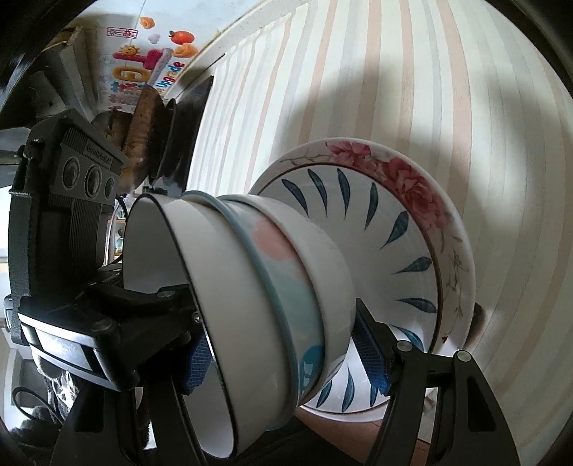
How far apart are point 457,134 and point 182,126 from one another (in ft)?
1.760

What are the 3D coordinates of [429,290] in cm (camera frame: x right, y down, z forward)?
(8.7, 2.9, 11.3)

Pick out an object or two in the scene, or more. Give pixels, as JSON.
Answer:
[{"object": "colourful box", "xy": [143, 65]}]

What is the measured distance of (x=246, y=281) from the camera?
0.063 m

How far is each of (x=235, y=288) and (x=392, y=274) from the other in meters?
0.111

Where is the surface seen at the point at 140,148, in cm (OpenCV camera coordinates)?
(-30.0, -19.4, 35.2)

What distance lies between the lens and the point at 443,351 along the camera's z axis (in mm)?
99

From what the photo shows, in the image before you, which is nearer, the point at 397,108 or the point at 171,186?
the point at 397,108

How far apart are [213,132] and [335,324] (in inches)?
14.56

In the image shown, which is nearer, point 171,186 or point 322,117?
point 322,117

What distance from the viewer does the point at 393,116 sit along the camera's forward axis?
12.8 cm

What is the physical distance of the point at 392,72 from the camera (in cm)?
12.0

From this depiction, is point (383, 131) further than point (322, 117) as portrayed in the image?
No

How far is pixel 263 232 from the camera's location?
77 mm

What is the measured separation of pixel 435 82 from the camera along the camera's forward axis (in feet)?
0.320

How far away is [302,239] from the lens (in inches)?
3.29

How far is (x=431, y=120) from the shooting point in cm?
10.8

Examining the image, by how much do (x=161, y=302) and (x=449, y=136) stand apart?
0.594ft
